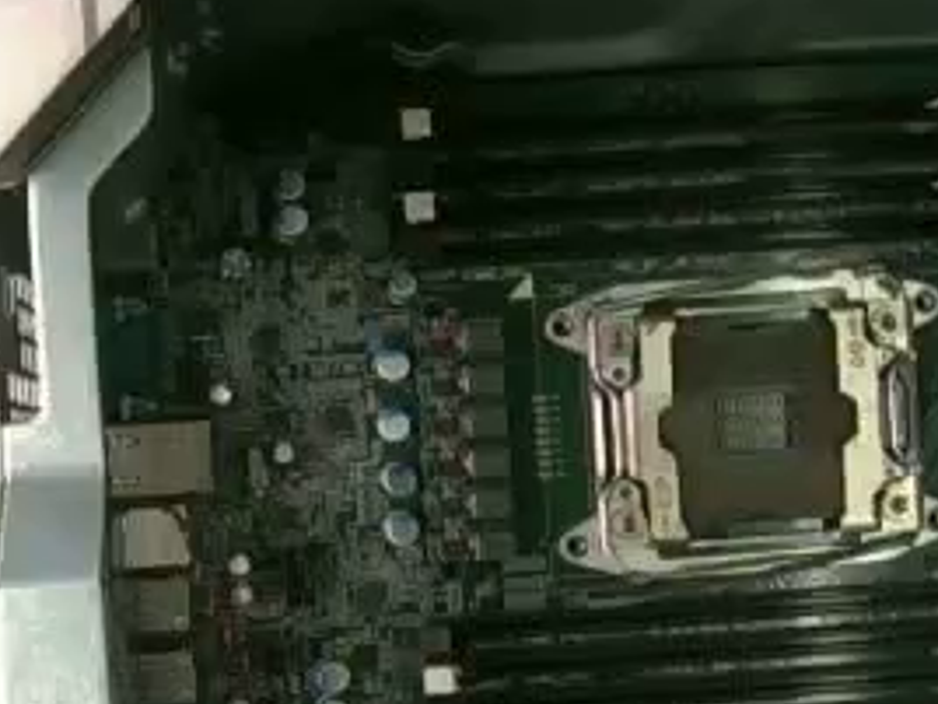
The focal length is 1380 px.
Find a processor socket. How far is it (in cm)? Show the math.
Pixel: (754, 422)
Opposite edges: (589, 434), (917, 413)
Size in pixels = √((917 − 589)² + (434 − 413)²) = 329 px
Actual size ≈ 8.5 cm
Depth = focal length × actual size / size in pixels = 1380 × 8.5 / 329 = 35.7 cm
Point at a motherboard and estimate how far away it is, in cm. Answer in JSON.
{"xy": [708, 509], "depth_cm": 35.1}
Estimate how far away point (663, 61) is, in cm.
34.6
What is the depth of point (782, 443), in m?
0.351
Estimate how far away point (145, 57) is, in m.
0.217
